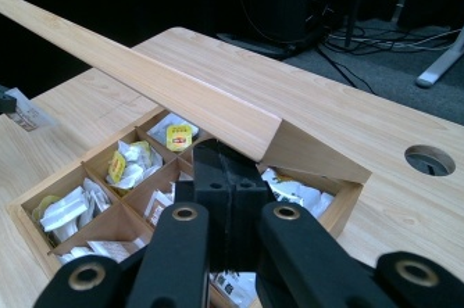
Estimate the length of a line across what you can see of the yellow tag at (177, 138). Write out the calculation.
Real size ≈ 2.7 cm
Endpoints: (167, 138), (191, 138)
Size in the image = 191 - 167 = 24 px
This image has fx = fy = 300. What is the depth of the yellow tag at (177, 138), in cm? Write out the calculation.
Distance from the camera = focal length × real size / size in the image = 300 × 2.7 / 24 = 33.8 cm
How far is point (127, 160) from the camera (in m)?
0.315
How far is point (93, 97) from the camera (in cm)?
52.5
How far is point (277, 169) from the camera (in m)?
0.289
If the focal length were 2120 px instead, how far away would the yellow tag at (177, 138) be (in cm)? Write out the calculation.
Distance from the camera = focal length × real size / size in the image = 2120 × 2.7 / 24 = 238.5 cm
